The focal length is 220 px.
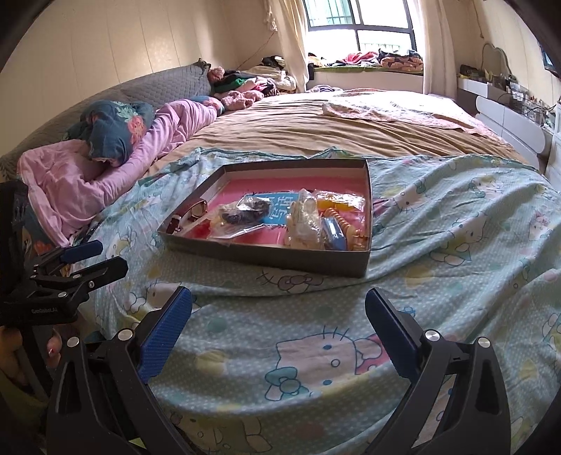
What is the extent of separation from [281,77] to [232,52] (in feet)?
3.404

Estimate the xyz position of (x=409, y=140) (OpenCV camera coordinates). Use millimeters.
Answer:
(365, -250, 478)

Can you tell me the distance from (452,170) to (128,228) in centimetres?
69.8

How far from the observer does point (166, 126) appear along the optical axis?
82.3 cm

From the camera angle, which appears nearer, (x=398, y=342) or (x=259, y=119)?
(x=398, y=342)

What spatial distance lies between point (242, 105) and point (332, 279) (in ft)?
5.060

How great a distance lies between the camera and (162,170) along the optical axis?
626mm

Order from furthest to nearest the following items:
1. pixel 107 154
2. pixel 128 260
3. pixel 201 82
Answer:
pixel 201 82 > pixel 107 154 > pixel 128 260

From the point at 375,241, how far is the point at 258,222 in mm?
160

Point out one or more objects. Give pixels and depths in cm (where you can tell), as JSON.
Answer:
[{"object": "orange bead bracelet", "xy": [345, 224]}, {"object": "brown-strap watch", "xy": [191, 213], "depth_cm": 36.4}, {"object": "shallow grey box", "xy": [266, 259], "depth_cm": 24.1}]

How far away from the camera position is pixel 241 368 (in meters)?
0.161

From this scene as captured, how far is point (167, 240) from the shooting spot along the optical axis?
0.300m

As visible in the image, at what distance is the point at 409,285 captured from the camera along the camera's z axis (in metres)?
0.191

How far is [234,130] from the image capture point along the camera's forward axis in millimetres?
880

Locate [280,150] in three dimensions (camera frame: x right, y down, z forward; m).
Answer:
(0.006, -0.222, 0.565)

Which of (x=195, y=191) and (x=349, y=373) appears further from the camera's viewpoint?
(x=195, y=191)

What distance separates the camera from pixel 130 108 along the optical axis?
597 mm

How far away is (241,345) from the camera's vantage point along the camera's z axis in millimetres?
181
